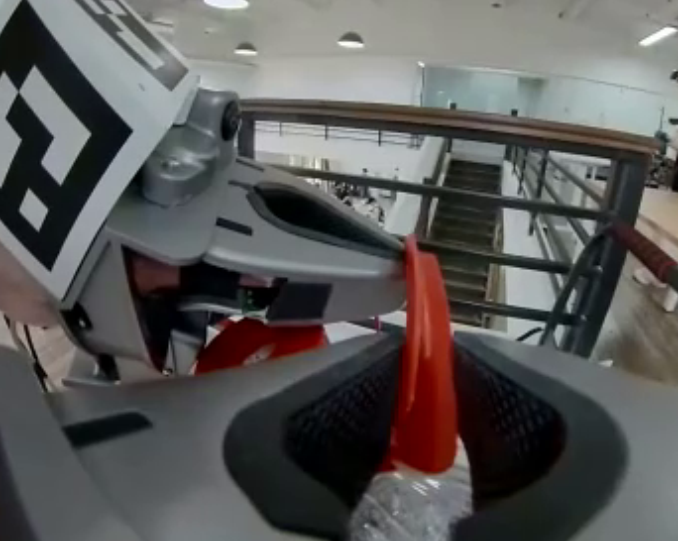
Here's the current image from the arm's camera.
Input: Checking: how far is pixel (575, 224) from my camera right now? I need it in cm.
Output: About 98.7cm.
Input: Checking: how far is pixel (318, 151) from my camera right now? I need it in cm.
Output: About 744.9cm.
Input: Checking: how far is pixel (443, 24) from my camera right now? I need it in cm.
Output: About 447.0cm.
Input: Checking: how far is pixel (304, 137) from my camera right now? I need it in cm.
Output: About 747.2cm.
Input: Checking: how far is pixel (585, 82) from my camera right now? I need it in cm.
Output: About 356.5cm.
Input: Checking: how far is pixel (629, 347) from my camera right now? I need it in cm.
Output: About 108.9cm.
